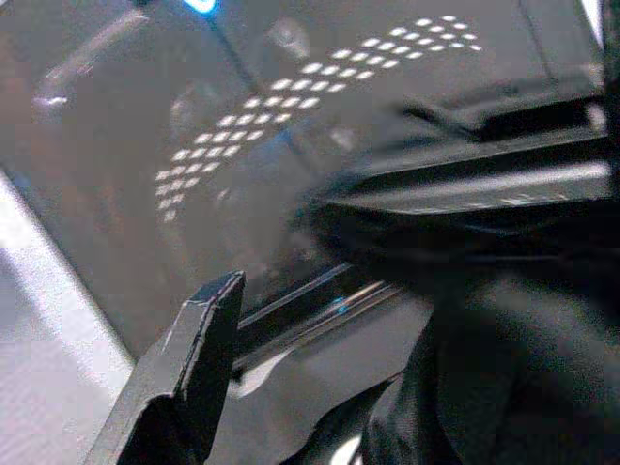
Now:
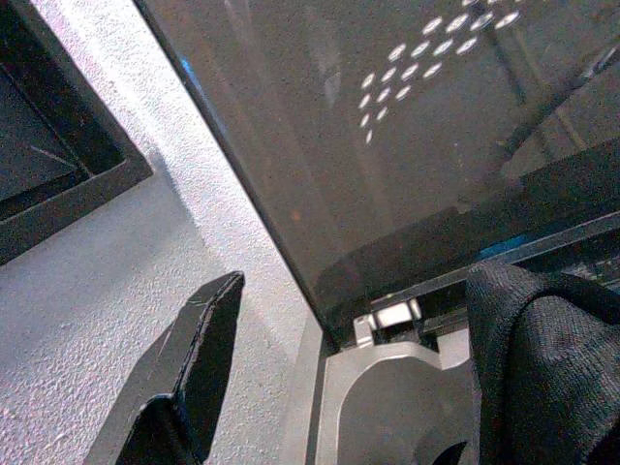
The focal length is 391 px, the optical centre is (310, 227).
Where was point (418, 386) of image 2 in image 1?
[224, 415]
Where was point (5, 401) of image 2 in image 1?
out of view
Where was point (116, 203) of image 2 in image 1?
out of view
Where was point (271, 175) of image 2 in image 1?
[90, 249]
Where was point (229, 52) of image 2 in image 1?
[49, 155]
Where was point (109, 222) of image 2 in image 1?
out of view
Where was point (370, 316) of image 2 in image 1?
hidden
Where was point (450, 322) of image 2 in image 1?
[251, 358]
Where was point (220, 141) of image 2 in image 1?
[43, 224]
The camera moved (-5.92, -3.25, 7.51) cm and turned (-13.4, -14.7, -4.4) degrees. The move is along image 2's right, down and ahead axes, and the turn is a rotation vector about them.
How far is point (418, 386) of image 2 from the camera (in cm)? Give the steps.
Match in image 1: (224, 415)
Lens distortion: small
Without the rotation = (224, 415) rotated by (13.4, 14.7, 4.4) degrees = (319, 306)
Disparity in x = 319 - 418 = -99 px
Pixels from centre = 319 - 310 = 9 px
Depth = (focal length · move right - pixels from centre · move ahead) / disparity = (391 · (-5.92) - 9 · 7.51) / (-99) = (-2314.72 - 67.59) / (-99) = -2382.31 / (-99) = 24.1 cm
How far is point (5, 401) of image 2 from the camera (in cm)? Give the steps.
Match in image 1: out of view, so can't triangulate
Depth by eye ≈ 24.3 cm
